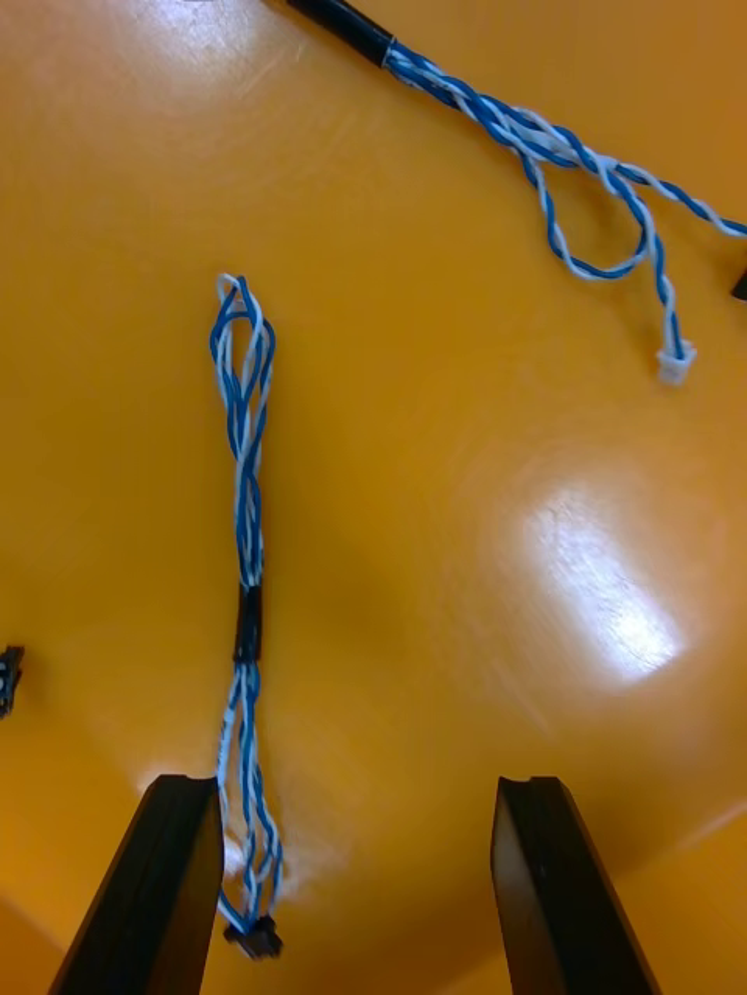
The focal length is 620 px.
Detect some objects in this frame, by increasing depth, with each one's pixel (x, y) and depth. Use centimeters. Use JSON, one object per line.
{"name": "blue and white cable", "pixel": [536, 142], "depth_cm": 10.8}
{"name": "blue and white cable", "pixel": [245, 397], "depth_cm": 11.9}
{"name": "black plastic connector", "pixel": [248, 633], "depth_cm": 13.1}
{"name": "black plastic connector", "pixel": [262, 941], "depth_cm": 14.2}

